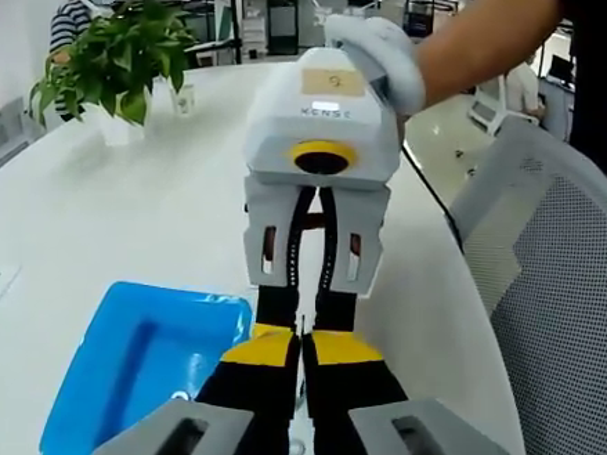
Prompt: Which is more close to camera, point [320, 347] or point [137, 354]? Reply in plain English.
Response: Out of point [320, 347] and point [137, 354], closest to the camera is point [320, 347].

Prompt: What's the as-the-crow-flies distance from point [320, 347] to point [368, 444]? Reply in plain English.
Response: In the real scene, point [320, 347] and point [368, 444] are separated by 5.2 centimetres, point to point.

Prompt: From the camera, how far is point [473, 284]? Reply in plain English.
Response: From where the picture was taken, point [473, 284] is about 26.7 centimetres away.

